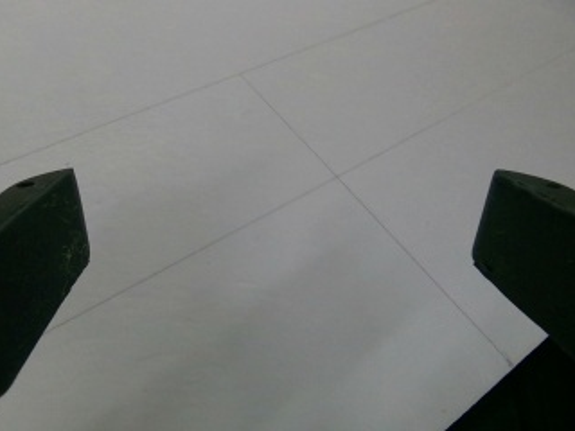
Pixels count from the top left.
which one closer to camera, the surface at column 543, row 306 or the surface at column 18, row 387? The surface at column 543, row 306.
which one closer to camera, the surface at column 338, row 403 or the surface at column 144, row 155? The surface at column 338, row 403.
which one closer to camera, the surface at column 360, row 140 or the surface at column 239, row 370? The surface at column 239, row 370.
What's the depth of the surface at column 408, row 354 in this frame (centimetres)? 15.7 cm.
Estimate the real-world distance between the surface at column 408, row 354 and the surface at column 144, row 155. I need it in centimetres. 15.3 cm.
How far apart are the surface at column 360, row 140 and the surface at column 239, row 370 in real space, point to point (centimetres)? 13.5 cm.
